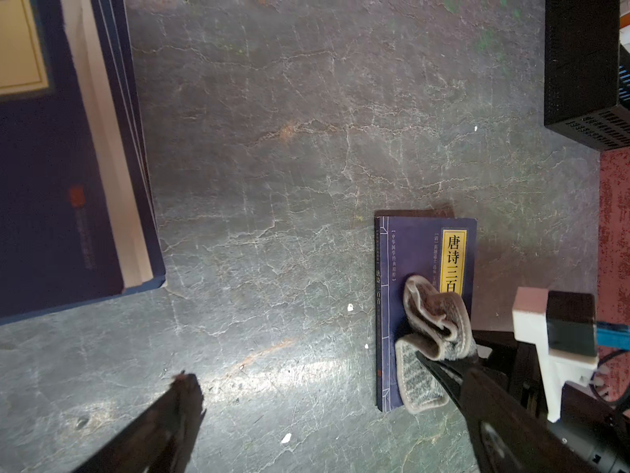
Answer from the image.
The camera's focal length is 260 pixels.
From the viewpoint of this photo, the book @ <419, 245> is 28.2cm away.
From the viewpoint of this photo, the spot at <582, 167> is 50.0cm away.
From the viewpoint of this photo, the spot at <519, 101> is 39.5cm away.
From the viewpoint of this photo, the spot at <250, 51> is 21.6cm away.
From the viewpoint of this photo, the spot at <153, 181> is 18.8cm away.
